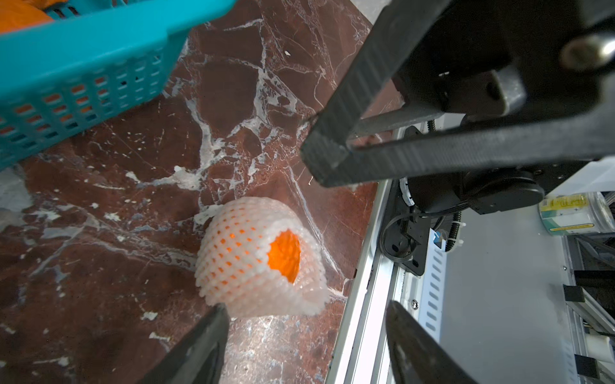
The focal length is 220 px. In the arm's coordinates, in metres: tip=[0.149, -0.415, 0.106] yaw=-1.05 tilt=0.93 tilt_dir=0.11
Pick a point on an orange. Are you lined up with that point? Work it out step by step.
Orange: at (287, 244)
Going straight down, the gripper lands at: (251, 296)
Gap right in the image: about -0.001 m
Gap up in the image: about 0.031 m
Image right, in the arm's axes = (cos(yaw), sin(yaw)) = (cos(-1.05), sin(-1.05)) = (0.498, -0.867)
Image up, in the arm's axes = (-sin(yaw), cos(yaw)) = (0.867, 0.498)
Move = gap right * image right + gap up * image up = -0.001 * (0.498, -0.867) + 0.031 * (0.867, 0.498) = (0.026, 0.016) m
Target = tip + move = (0.149, -0.415) + (0.026, 0.016) = (0.175, -0.399) m
Length of the move = sqrt(0.026^2 + 0.016^2) = 0.031 m
Lined up (within 0.02 m)? 0.031 >= 0.02, so no
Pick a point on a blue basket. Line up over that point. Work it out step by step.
Blue basket: at (90, 64)
Going straight down, the gripper lands at: (251, 296)
Gap right in the image: about -0.090 m
Gap up in the image: about 0.079 m
Image right, in the arm's axes = (cos(yaw), sin(yaw)) = (cos(-1.05), sin(-1.05)) = (0.498, -0.867)
Image up, in the arm's axes = (-sin(yaw), cos(yaw)) = (0.867, 0.498)
Move = gap right * image right + gap up * image up = -0.090 * (0.498, -0.867) + 0.079 * (0.867, 0.498) = (0.024, 0.117) m
Target = tip + move = (0.149, -0.415) + (0.024, 0.117) = (0.173, -0.298) m
Length of the move = sqrt(0.024^2 + 0.117^2) = 0.119 m
Lined up before moving (within 0.02 m)? 0.119 >= 0.02, so no
